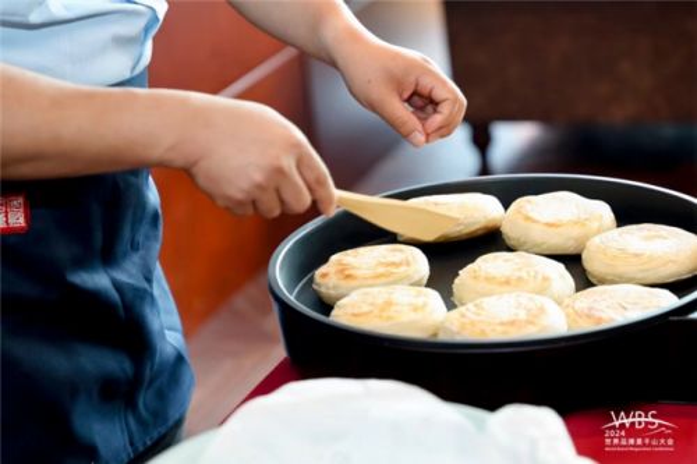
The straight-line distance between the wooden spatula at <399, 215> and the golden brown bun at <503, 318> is 14cm.
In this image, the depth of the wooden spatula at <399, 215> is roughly 137cm.
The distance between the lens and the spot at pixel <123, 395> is 147cm.
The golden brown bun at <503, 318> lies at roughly 127cm from the camera.
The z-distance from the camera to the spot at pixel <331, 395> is 107cm.
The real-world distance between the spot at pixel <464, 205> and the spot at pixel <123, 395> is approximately 30cm.
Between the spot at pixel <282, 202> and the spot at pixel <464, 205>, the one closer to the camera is the spot at pixel <282, 202>.
